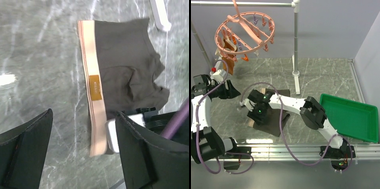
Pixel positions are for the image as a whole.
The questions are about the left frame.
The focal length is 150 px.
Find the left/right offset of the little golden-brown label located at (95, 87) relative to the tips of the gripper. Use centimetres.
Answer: Right 1.6 cm
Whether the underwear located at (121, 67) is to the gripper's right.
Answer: Yep
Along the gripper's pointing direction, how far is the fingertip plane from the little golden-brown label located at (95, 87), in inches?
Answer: ~6.1 in
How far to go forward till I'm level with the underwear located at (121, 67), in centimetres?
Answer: ~22.1 cm
